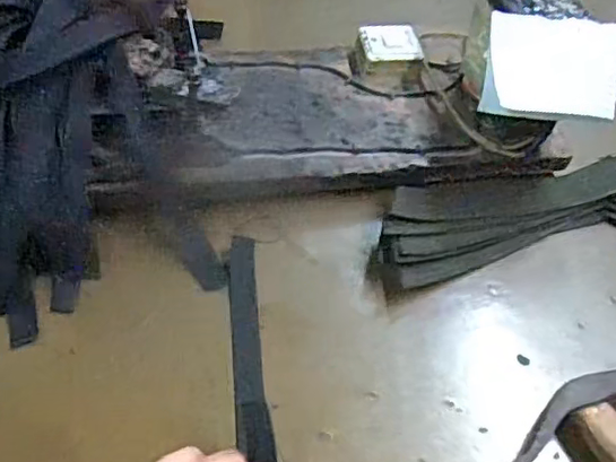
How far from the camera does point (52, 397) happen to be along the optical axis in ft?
1.214

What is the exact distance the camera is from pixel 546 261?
46.4cm

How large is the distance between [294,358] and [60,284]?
15.2 cm

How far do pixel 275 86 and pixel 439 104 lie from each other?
0.412 feet

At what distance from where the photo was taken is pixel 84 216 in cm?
42.0

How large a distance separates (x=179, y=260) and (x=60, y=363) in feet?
0.313

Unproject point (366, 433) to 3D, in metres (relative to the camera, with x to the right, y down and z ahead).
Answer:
(0.032, 0.110, 0.362)

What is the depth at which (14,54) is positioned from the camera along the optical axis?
15.96 inches

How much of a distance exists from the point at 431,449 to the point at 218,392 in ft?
0.402

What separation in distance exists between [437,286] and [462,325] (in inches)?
1.22

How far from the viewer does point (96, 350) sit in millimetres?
394

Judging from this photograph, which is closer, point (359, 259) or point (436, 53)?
point (359, 259)

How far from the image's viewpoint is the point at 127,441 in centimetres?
35.9

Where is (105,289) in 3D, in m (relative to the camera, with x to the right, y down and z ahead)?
(-0.127, 0.037, 0.416)

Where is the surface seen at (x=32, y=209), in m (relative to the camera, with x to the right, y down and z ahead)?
(-0.169, -0.013, 0.406)

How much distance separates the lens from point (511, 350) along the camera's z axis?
41.2 cm

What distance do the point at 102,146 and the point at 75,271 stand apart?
82mm

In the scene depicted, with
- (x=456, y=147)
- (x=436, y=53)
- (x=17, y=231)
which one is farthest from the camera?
(x=436, y=53)

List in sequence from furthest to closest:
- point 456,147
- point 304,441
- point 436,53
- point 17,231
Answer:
point 436,53, point 456,147, point 17,231, point 304,441

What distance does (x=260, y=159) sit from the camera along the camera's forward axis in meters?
0.450

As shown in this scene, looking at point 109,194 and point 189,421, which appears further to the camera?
point 109,194

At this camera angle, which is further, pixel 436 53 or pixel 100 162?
pixel 436 53

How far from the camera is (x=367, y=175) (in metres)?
0.459
